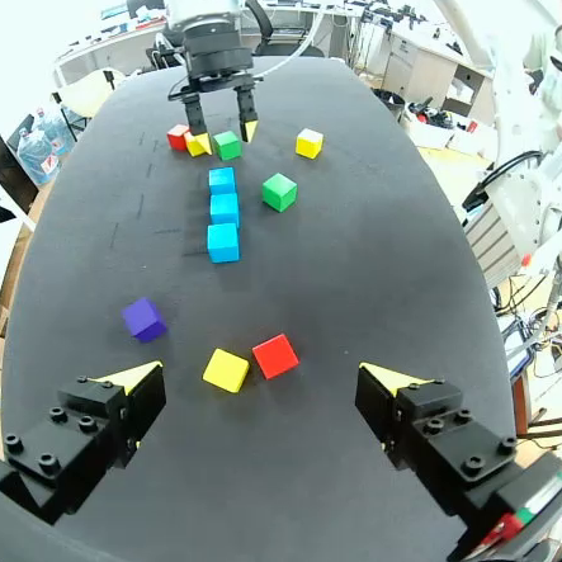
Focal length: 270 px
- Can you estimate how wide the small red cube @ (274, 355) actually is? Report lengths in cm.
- About 3.0 cm across.
